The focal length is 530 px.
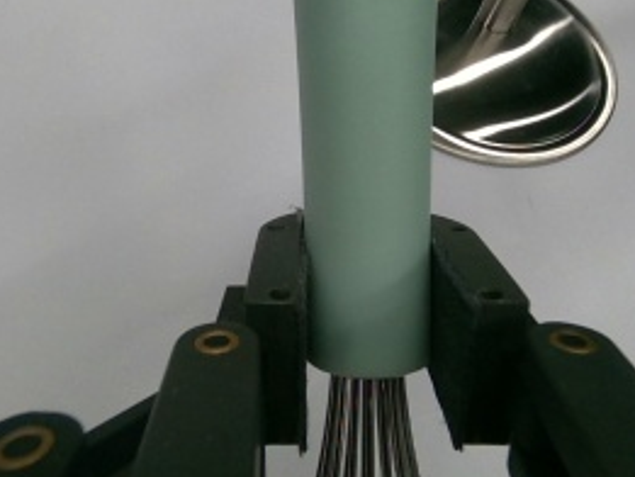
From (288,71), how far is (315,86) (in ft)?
0.606

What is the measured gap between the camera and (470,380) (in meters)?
0.078

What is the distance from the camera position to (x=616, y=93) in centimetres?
27.5

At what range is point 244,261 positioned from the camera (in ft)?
0.681

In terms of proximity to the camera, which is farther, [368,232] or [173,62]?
[173,62]

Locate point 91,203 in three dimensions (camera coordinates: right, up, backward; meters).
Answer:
(-0.091, 0.014, -0.210)

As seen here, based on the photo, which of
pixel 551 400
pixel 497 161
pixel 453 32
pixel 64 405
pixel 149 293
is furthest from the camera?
pixel 453 32

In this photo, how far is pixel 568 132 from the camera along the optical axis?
25.6cm

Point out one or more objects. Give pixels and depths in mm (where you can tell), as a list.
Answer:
- steel wires [363, 458]
- whisk [363, 142]: 79 mm

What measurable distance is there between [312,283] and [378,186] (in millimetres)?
22

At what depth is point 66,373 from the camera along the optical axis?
180mm

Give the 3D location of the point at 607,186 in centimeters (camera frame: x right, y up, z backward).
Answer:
(13.5, 2.5, -24.8)

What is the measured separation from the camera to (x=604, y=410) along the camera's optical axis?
0.194 ft

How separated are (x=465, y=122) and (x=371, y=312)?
0.185 meters

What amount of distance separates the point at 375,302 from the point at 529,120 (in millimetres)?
204

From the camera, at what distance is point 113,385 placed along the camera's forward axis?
18.1 cm

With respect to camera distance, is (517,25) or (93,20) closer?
(93,20)

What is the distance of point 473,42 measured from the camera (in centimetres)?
26.7
